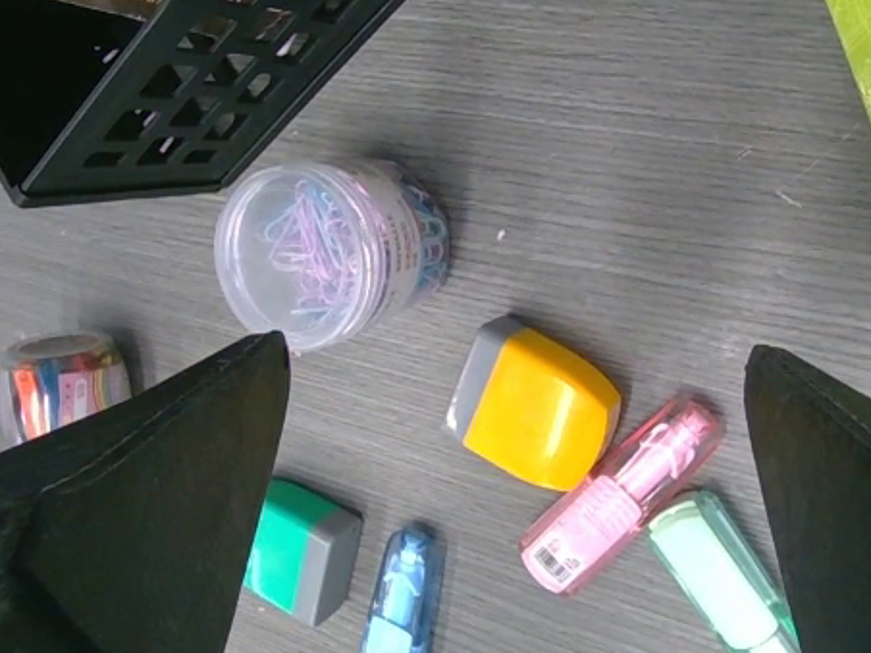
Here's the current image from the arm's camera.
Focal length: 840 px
From the camera's view, does the yellow eraser located at (536, 401) sit to the right or to the left of the green eraser located at (303, 551)? Return JSON.
=> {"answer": "right"}
If the gripper moves 1.5 cm straight forward, do its fingertips overshoot the position level with the green eraser located at (303, 551)? Return JSON.
=> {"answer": false}
With the green eraser located at (303, 551) as the fixed target, is the yellow eraser located at (536, 401) moved down or up in the image? Return JSON.
=> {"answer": "down"}
Would the gripper fingertips overshoot the yellow eraser located at (536, 401) given a forward move of 8 cm? Return JSON.
=> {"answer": true}
